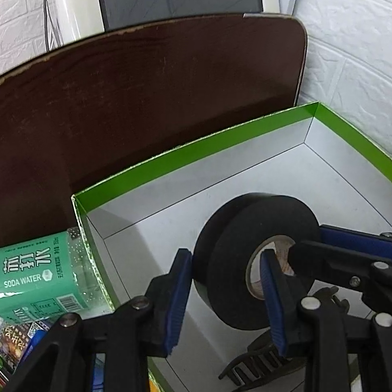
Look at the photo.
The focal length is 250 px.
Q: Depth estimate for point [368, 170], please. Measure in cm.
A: 22.0 centimeters
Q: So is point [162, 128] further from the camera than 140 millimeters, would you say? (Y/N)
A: Y
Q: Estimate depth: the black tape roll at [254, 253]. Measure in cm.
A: 11.1 centimeters
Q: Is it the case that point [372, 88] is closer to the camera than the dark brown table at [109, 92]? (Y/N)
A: N
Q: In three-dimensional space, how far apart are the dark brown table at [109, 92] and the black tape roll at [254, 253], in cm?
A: 12.7 centimeters
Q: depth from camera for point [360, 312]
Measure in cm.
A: 16.4 centimeters
